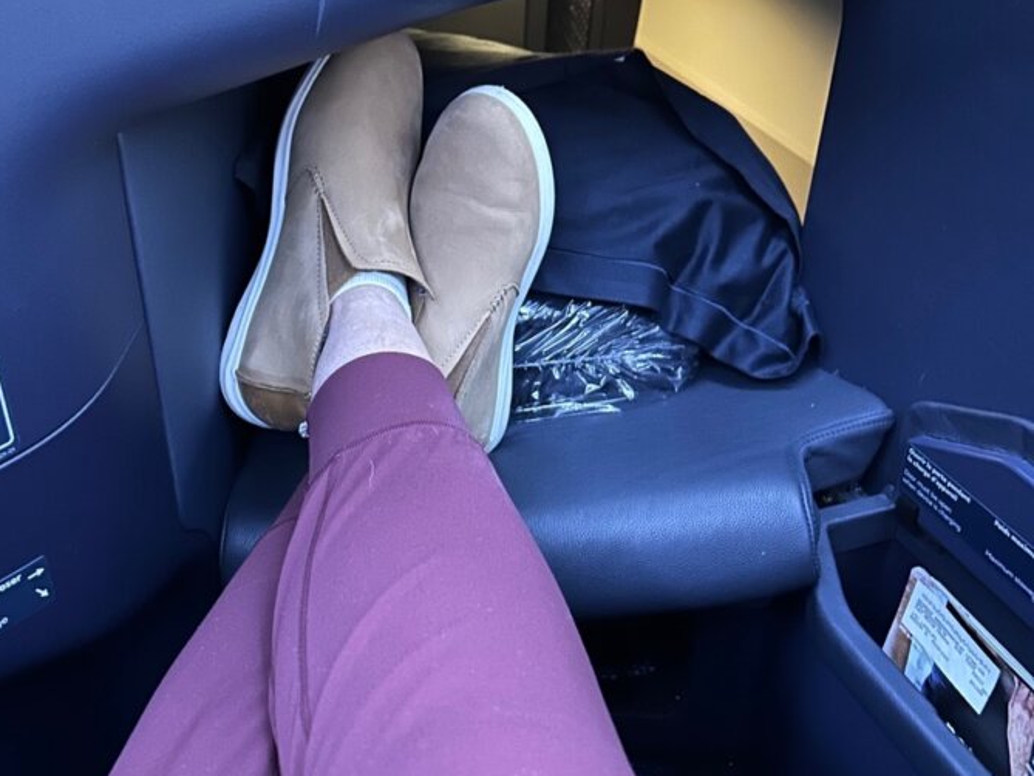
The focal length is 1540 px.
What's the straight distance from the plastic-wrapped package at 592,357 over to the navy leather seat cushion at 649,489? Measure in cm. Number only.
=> 13.0
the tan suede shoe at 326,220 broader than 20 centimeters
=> no
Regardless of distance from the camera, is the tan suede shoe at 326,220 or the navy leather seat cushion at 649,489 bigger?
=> navy leather seat cushion
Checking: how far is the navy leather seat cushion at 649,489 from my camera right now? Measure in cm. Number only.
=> 97.2
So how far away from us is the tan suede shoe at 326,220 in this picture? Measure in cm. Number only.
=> 107.6
